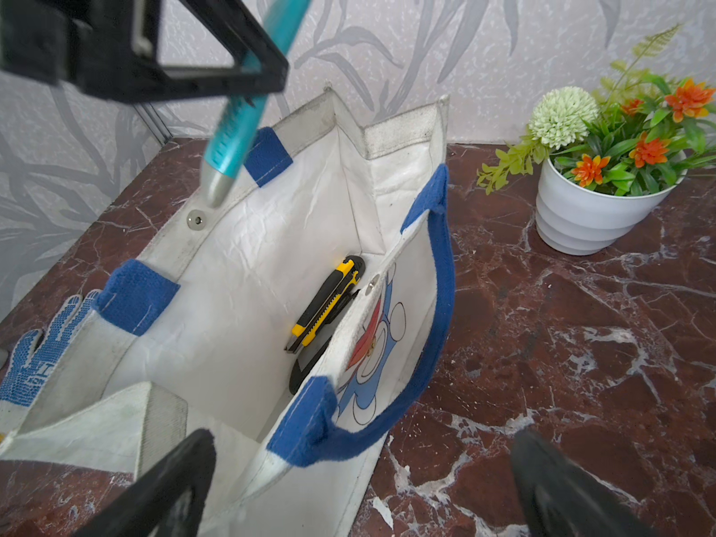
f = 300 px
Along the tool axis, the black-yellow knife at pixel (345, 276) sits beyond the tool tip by 0.302 m.
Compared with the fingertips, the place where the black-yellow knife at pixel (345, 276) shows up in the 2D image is higher.
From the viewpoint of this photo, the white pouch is 0.221 m away.
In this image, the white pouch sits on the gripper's left.
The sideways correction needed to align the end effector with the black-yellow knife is 0.024 m left.
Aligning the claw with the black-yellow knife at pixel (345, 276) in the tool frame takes 0.024 m left and 0.103 m down.
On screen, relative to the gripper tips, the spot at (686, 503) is lower.
